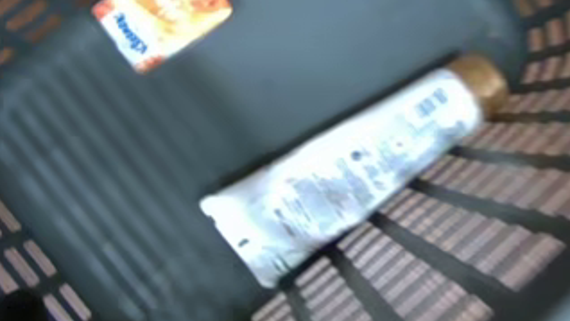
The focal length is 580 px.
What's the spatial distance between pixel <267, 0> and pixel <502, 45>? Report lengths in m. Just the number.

0.177

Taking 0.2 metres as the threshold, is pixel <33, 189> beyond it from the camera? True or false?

true

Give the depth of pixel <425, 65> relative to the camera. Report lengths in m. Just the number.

0.418

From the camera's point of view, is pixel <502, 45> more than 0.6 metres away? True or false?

false

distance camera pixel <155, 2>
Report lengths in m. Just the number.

0.386

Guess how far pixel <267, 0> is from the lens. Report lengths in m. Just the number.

0.416

